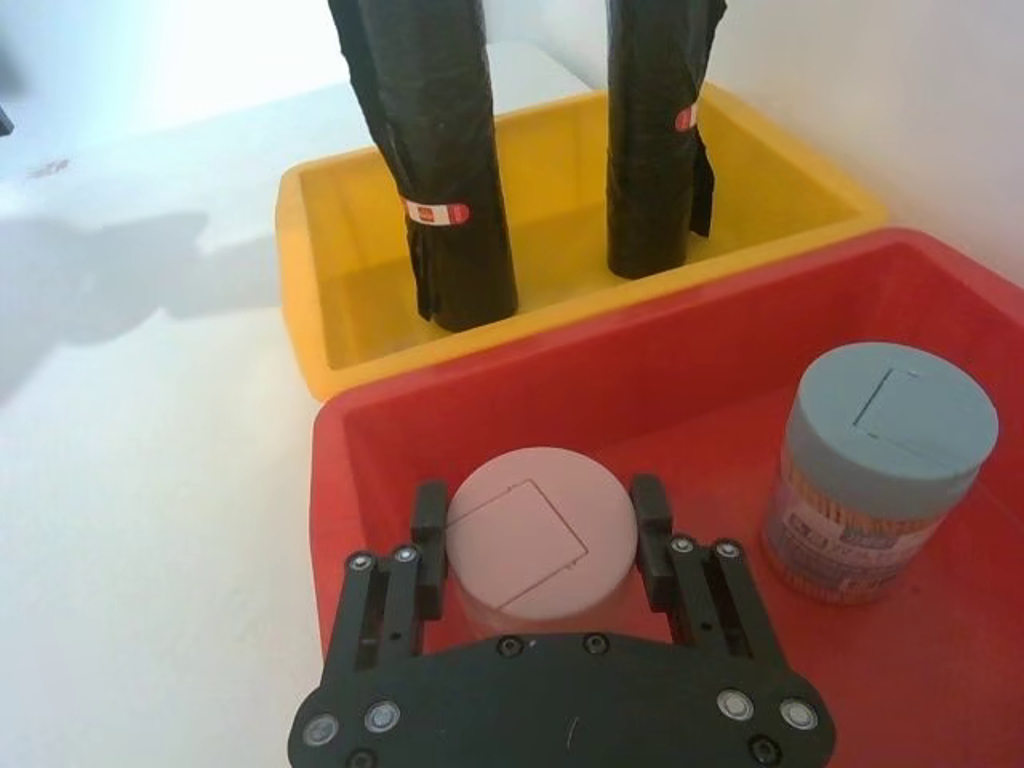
Q: I'd like to know the distance between the grey-blue lidded jar near (880, 439) and the pink-lidded jar near (528, 552). Answer in metres. Tell me briefly.
A: Looks like 0.096 m.
Q: Give me the depth of the grey-blue lidded jar near (880, 439). Answer in metres. Tell me briefly.
A: Estimated at 0.162 m.
